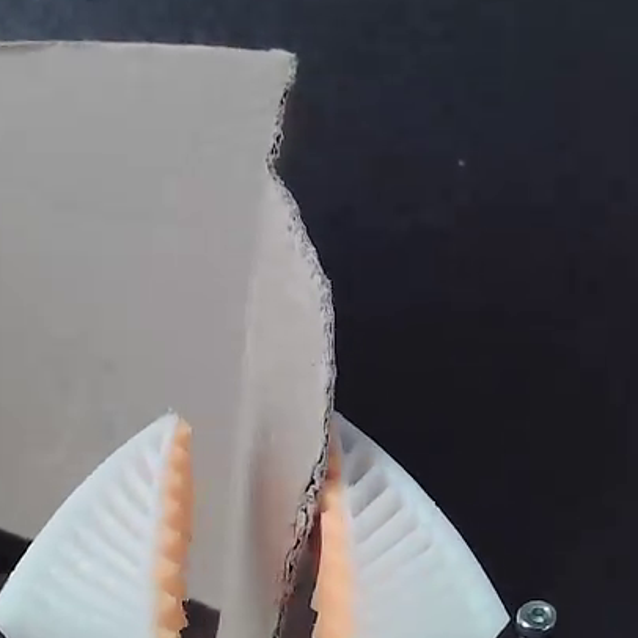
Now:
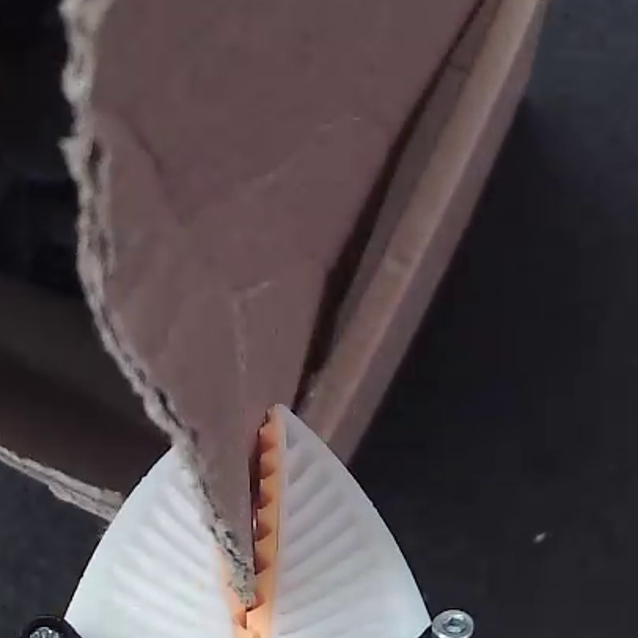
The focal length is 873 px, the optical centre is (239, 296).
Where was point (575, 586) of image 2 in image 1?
out of view
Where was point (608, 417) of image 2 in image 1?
out of view
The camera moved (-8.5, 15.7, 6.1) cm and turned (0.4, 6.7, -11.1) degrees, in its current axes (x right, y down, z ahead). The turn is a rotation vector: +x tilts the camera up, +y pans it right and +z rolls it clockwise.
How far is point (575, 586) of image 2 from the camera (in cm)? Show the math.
Match in image 1: out of view, so can't triangulate
Depth ~ 19.2 cm
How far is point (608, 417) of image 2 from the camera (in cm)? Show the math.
Match in image 1: out of view, so can't triangulate
Depth ~ 19.7 cm
